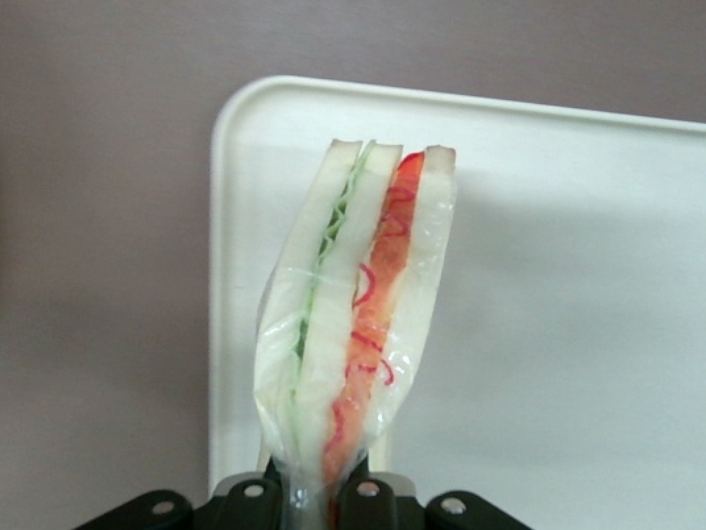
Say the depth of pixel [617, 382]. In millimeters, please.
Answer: 262 mm
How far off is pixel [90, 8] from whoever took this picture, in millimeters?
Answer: 237 mm
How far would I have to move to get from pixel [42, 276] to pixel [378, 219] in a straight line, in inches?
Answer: 8.0 in
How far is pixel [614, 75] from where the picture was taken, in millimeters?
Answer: 224 mm
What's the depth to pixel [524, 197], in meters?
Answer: 0.240 m
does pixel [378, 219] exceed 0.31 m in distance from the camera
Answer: No
